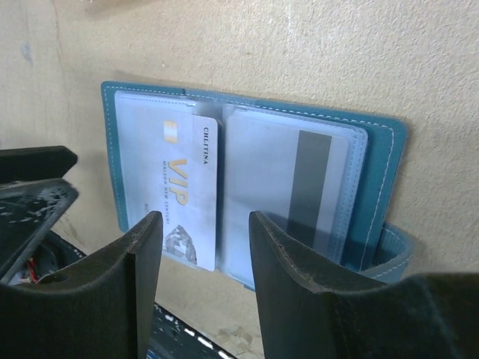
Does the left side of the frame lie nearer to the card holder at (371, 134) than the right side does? no
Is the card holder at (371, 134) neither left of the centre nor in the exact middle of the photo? yes
